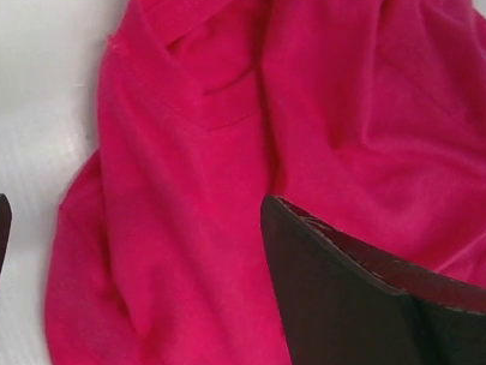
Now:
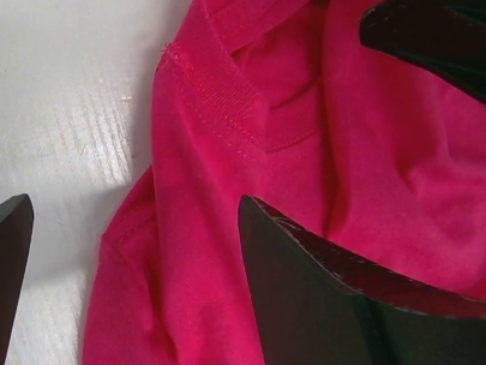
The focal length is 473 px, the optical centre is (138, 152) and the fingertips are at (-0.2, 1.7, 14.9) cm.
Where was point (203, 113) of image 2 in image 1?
[141, 97]
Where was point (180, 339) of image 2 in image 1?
[130, 296]
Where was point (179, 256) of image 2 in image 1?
[126, 223]
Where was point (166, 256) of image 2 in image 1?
[113, 223]
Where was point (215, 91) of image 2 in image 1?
[152, 78]
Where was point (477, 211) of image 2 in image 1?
[415, 182]
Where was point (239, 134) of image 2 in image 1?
[178, 115]
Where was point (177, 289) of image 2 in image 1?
[125, 252]
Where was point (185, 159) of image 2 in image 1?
[128, 138]
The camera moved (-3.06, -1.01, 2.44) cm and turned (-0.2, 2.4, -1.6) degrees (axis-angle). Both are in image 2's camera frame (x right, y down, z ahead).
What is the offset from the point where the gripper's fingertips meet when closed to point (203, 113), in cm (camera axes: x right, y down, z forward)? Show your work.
Same point in image 1: (141, 97)
Lens distortion: small
Without the rotation = (141, 97) rotated by (0.2, -2.4, 1.6) degrees = (123, 95)
Parallax in x = 123 − 203 = -80 px
Pixels from centre = 123 − 138 = -15 px
Depth = (focal length × move right − pixels from centre × move ahead) / parallax = (473 × (-3.06) − (-15) × 2.44) / (-80) = (-1447.38 − (-36.6)) / (-80) = -1410.78 / (-80) = 17.6 cm
Right of the camera = (x − centre x) × depth / focal length = (203 − 138) × 17.6 / 473 = 2.4 cm
Down from the camera = (y − centre y) × depth / focal length = (113 − 152) × 17.6 / 473 = -1.5 cm
From the fingertips = (right, down, depth) − fingertips = (2.4, -1.5, 17.6) − (-0.2, 1.7, 14.9) = (2.6, -3.2, 2.7) cm
Between the fingers? no
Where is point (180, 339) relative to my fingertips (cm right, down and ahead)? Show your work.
Same point in image 1: (130, 296)
Lens distortion: small
Without the rotation = (130, 296) rotated by (0.2, -2.4, 1.6) degrees = (106, 294)
Parallax in x = 106 − 180 = -74 px
Pixels from centre = 106 − 138 = -32 px
Depth = (focal length × move right − pixels from centre × move ahead) / parallax = (473 × (-3.06) − (-32) × 2.44) / (-74) = (-1447.38 − (-78.08)) / (-74) = -1369.3 / (-74) = 18.5 cm
Right of the camera = (x − centre x) × depth / focal length = (180 − 138) × 18.5 / 473 = 1.6 cm
Down from the camera = (y − centre y) × depth / focal length = (339 − 152) × 18.5 / 473 = 7.3 cm
From the fingertips = (right, down, depth) − fingertips = (1.6, 7.3, 18.5) − (-0.2, 1.7, 14.9) = (1.8, 5.6, 3.6) cm
Between the fingers? no
